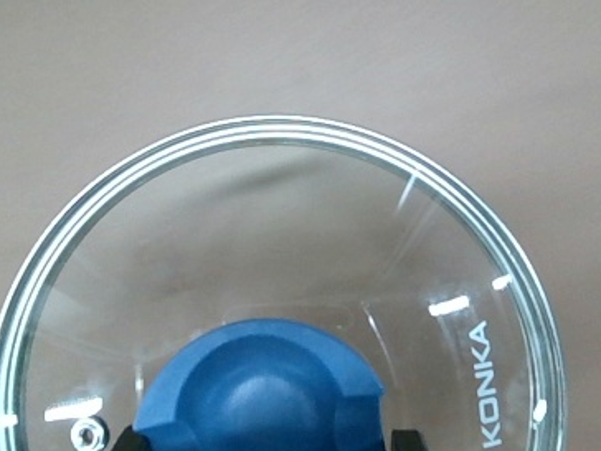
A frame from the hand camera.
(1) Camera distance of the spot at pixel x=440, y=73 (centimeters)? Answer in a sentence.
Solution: From the viewpoint of this photo, the spot at pixel x=440, y=73 is 30.9 centimeters away.
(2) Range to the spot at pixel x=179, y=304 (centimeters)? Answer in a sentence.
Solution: Along the camera's viewing axis, the spot at pixel x=179, y=304 is 30.8 centimeters out.
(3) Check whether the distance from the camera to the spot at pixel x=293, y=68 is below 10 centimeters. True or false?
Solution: False.
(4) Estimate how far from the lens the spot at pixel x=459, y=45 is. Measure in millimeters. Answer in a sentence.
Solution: The spot at pixel x=459, y=45 has a depth from the camera of 308 millimeters.
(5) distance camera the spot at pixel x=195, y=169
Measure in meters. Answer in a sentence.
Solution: Relative to the camera, the spot at pixel x=195, y=169 sits at a depth of 0.302 meters.
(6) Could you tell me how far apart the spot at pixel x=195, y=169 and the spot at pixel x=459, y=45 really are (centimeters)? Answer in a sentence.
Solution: The actual distance between the spot at pixel x=195, y=169 and the spot at pixel x=459, y=45 is close to 14.1 centimeters.
